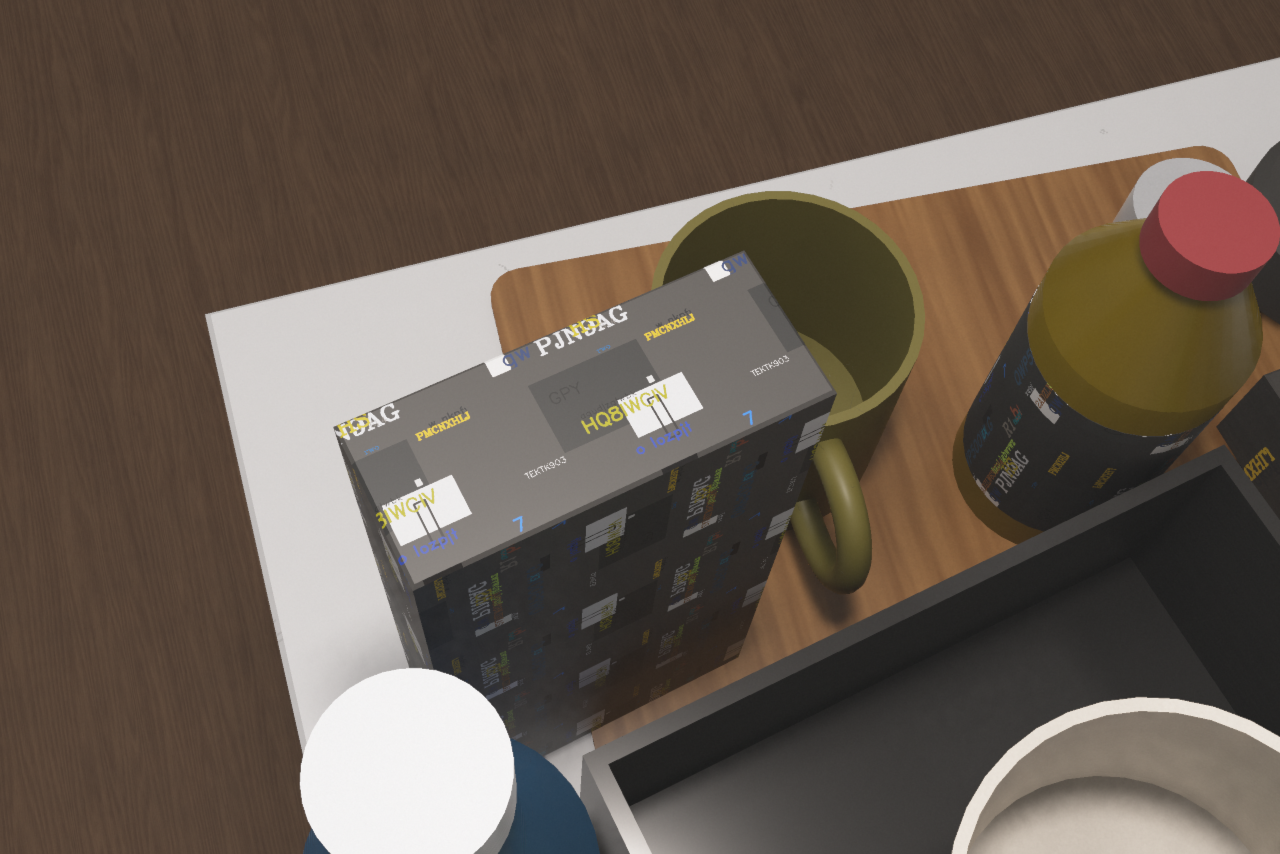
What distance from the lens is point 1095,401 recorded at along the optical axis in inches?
15.34

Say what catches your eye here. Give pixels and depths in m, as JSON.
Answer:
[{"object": "bottle", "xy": [1119, 357], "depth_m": 0.379}]

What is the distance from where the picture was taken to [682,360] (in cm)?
29.3

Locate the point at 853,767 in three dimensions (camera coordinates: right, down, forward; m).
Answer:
(0.064, 0.102, 0.437)

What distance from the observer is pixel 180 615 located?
4.256ft

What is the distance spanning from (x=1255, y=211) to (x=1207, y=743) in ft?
0.425

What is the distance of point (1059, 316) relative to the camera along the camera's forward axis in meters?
0.390

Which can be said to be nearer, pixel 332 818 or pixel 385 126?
pixel 332 818

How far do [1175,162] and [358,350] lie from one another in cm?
27.3

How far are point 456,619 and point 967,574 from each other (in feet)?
0.511

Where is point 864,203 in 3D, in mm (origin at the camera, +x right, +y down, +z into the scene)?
(82, -82, 534)

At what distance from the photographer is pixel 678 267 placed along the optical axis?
0.440 m

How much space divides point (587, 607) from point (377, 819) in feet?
0.430

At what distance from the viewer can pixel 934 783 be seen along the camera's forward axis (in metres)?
0.436

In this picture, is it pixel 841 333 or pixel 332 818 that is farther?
pixel 841 333

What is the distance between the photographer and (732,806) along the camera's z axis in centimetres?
43.0

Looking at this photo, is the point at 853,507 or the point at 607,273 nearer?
the point at 853,507

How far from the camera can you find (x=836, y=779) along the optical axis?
43.5 centimetres
